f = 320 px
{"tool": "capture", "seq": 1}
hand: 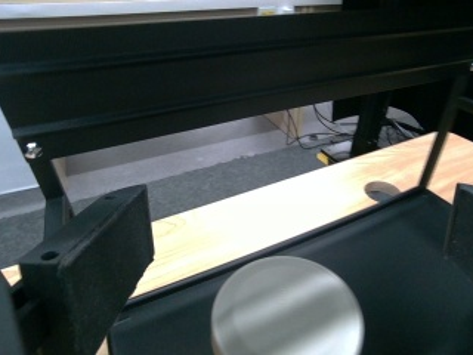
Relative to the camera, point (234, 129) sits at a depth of 213.9 centimeters.
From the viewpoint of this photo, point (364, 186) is 44.9 centimeters away.
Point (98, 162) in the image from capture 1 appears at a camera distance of 180.8 centimeters.
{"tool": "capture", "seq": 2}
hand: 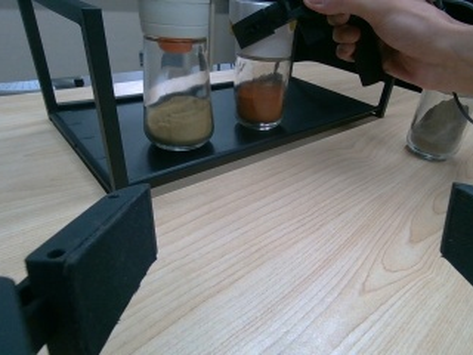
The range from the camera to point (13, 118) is 42.0 centimeters.
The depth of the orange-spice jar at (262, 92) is 38.3 centimeters.
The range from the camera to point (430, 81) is 30.1 centimeters.
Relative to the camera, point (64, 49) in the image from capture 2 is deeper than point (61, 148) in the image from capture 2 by 110.5 centimeters.
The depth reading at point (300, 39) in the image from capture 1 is 19.9 centimeters.
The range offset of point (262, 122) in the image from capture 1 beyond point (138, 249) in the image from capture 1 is 213.2 centimeters.
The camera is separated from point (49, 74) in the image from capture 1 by 16.0 centimeters.
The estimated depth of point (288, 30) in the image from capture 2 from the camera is 35.3 centimeters.
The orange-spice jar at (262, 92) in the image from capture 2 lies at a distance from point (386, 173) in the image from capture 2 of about 17.5 centimeters.
